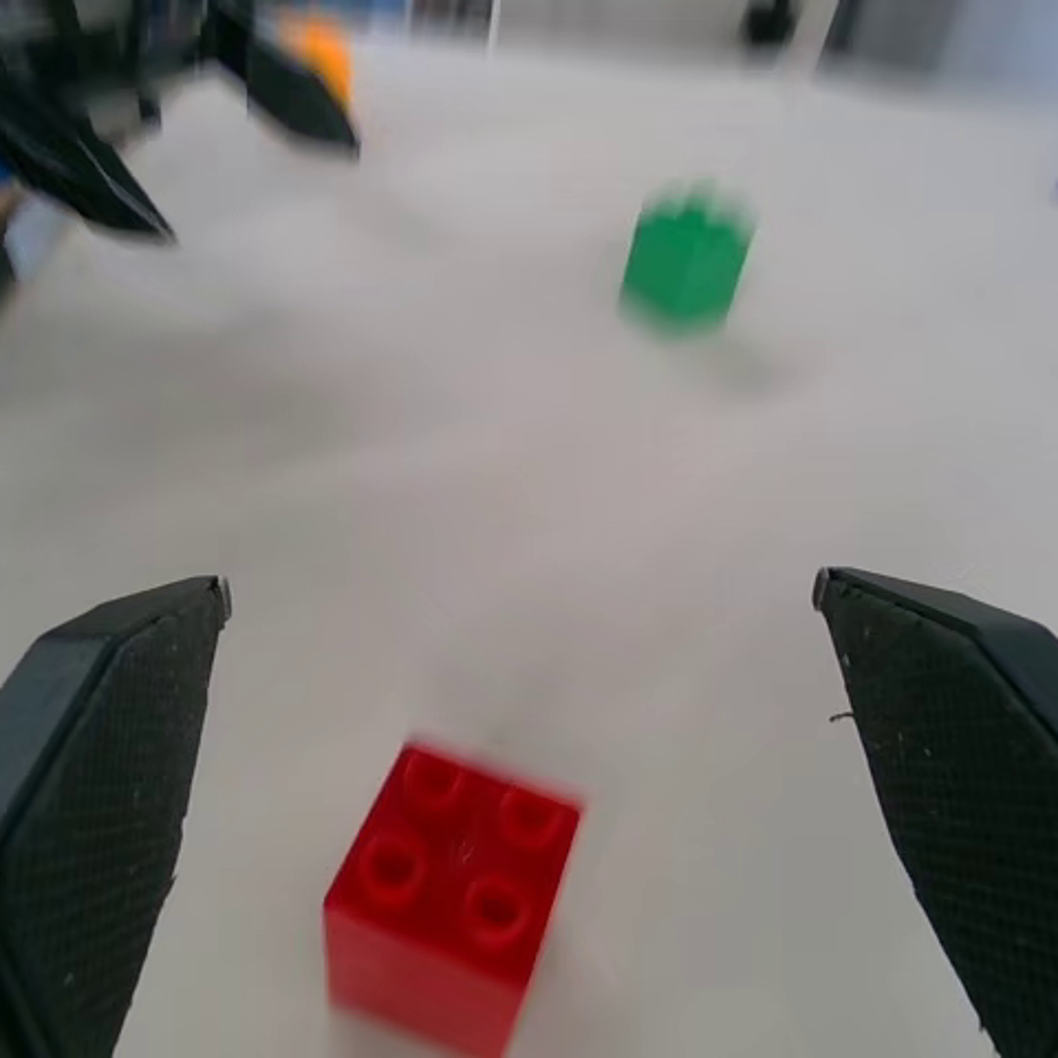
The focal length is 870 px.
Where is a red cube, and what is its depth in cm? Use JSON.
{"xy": [452, 891], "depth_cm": 13.1}
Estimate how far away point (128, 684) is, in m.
0.074
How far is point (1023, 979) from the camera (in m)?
0.066
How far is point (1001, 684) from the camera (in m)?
0.070
